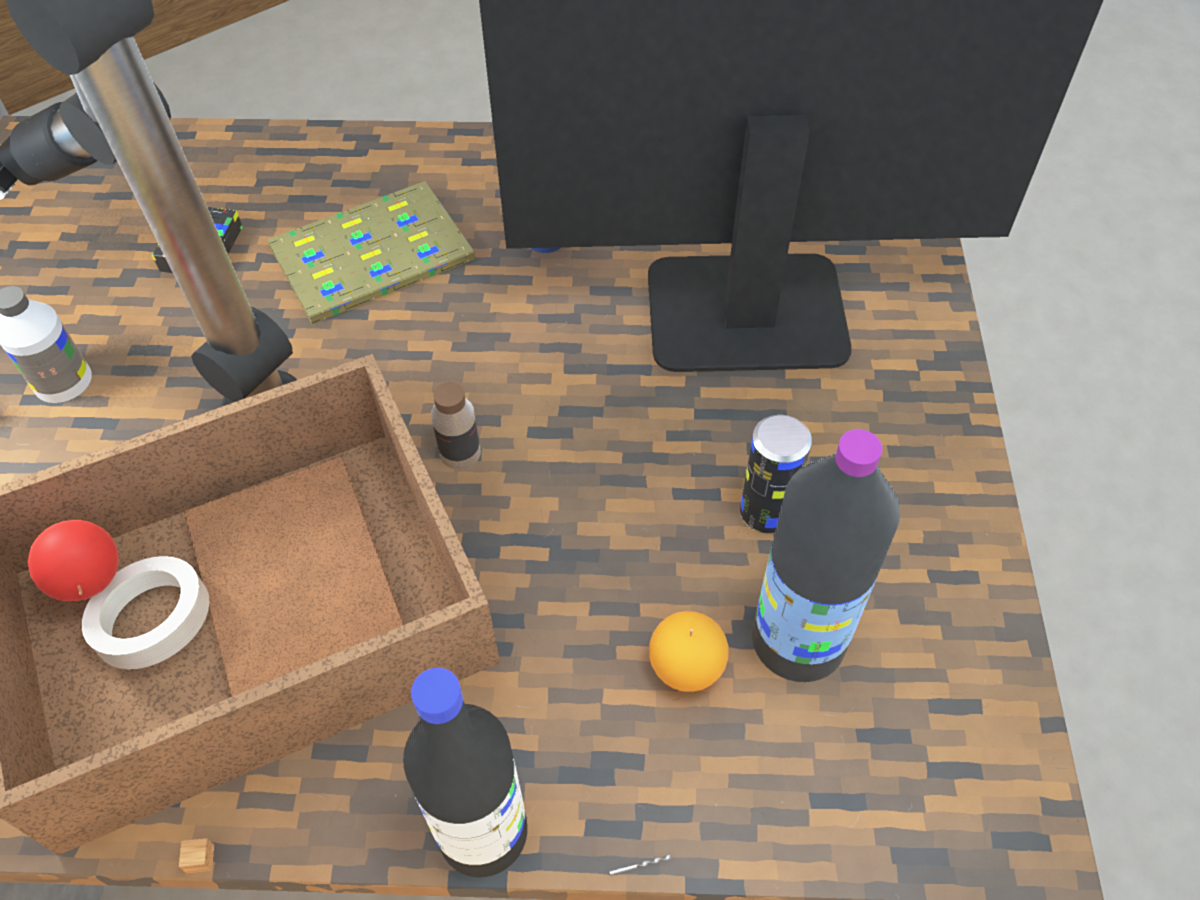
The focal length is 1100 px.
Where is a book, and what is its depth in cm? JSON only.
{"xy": [370, 251], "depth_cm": 130.4}
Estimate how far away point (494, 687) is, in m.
1.003
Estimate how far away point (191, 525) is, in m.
1.077
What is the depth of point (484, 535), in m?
1.095
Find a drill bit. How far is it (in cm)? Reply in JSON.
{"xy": [637, 865], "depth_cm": 90.9}
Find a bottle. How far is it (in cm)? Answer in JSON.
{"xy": [41, 347], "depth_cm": 113.0}
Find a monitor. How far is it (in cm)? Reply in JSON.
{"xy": [768, 144], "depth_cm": 102.3}
